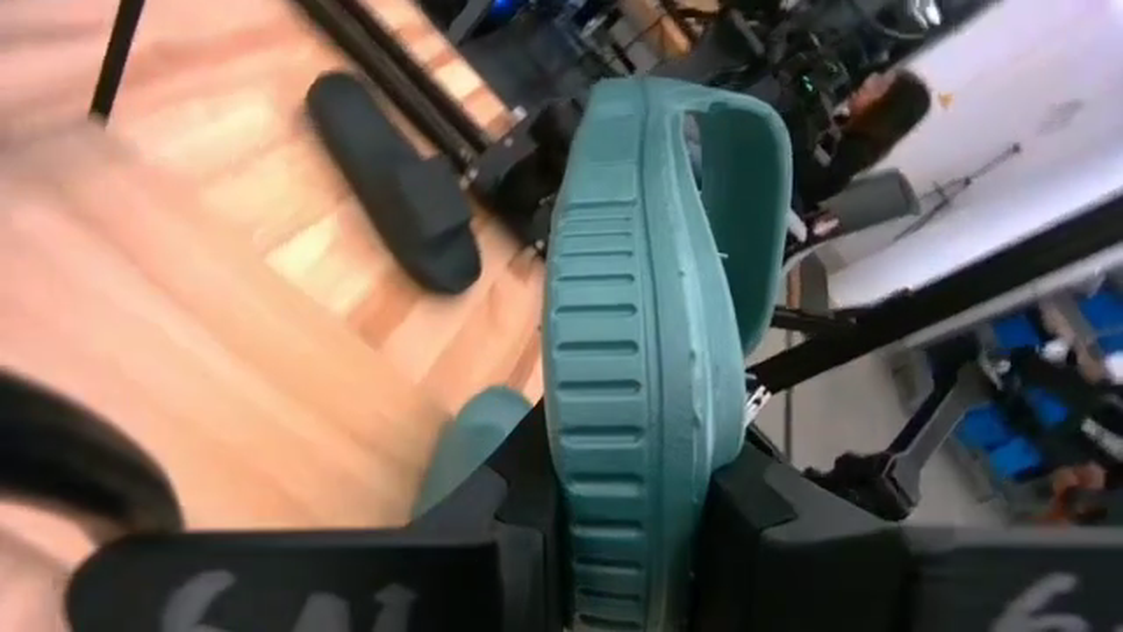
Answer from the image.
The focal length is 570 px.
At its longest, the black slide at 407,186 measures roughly 9.7 inches.
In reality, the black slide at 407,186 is 3.4 inches wide.
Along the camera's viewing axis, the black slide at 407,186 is 20.4 inches out.
